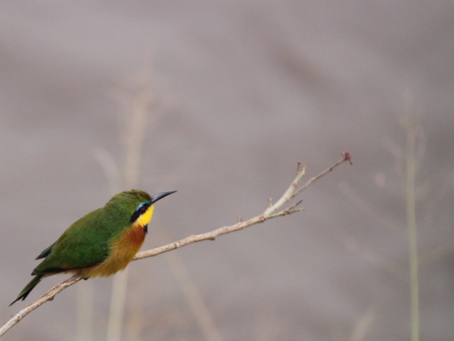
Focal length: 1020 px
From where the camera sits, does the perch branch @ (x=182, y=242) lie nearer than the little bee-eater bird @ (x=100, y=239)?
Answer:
yes
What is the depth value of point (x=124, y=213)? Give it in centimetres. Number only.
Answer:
78.0
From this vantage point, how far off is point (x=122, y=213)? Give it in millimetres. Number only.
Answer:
780
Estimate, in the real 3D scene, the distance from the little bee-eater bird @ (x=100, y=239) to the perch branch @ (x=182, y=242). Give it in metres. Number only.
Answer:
0.154
